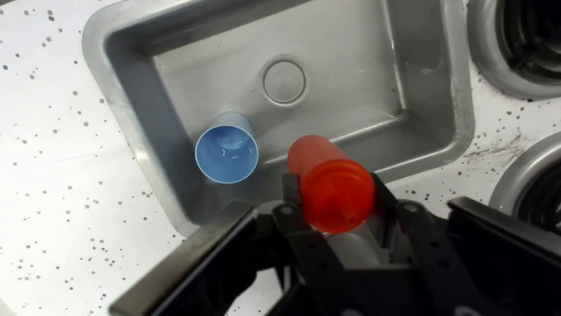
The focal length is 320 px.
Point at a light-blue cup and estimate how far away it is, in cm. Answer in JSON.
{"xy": [226, 151], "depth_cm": 28.7}
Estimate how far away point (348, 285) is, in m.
0.078
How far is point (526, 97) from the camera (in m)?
0.242
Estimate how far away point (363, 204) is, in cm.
14.2
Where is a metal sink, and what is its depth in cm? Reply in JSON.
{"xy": [140, 159], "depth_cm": 24.0}
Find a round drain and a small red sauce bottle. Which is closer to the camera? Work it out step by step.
Round drain: pixel (284, 82), depth ≈ 29.6 cm
Small red sauce bottle: pixel (326, 175), depth ≈ 14.2 cm
Depths: 14.2 < 29.6
Closer to the camera: small red sauce bottle
